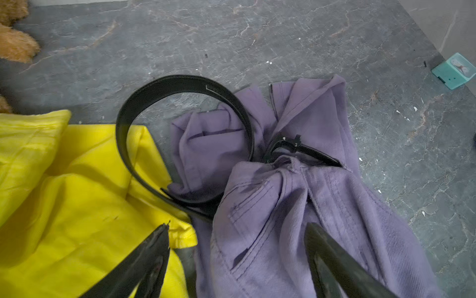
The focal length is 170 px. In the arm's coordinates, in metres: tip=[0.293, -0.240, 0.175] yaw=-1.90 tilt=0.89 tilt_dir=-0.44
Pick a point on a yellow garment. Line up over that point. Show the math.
Yellow garment: pixel (78, 214)
Going straight down, the gripper lands at: (229, 230)
Offset right in the picture ≈ -0.165 m
Offset up in the picture ≈ 0.014 m
Picture right, in the arm's axes = (cos(yaw), sin(yaw)) = (cos(-1.90), sin(-1.90)) = (-0.323, -0.946)
Picture up, in the arm's axes = (-sin(yaw), cos(yaw)) = (0.946, -0.323)
Move = offset right · picture right + offset up · picture up = -0.165 · (-0.323, -0.946) + 0.014 · (0.946, -0.323) = (0.067, 0.152) m
Target = tip + move = (0.293, -0.240) + (0.067, 0.152) = (0.360, -0.088) m
Distance to move = √(0.067² + 0.152²) = 0.166 m
Lined up before the move (within 0.02 m)? 0.166 ≥ 0.02, so no
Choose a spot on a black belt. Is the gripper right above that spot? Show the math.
Black belt: pixel (169, 85)
Going straight down, the gripper lands at: (229, 230)
Offset right in the picture ≈ -0.101 m
Offset up in the picture ≈ 0.209 m
Picture right, in the arm's axes = (cos(yaw), sin(yaw)) = (cos(-1.90), sin(-1.90)) = (-0.323, -0.946)
Picture up, in the arm's axes = (-sin(yaw), cos(yaw)) = (0.946, -0.323)
Move = offset right · picture right + offset up · picture up = -0.101 · (-0.323, -0.946) + 0.209 · (0.946, -0.323) = (0.230, 0.028) m
Target = tip + move = (0.293, -0.240) + (0.230, 0.028) = (0.523, -0.212) m
Distance to move = √(0.230² + 0.028²) = 0.232 m
Lined up (within 0.02 m)? 0.232 ≥ 0.02, so no
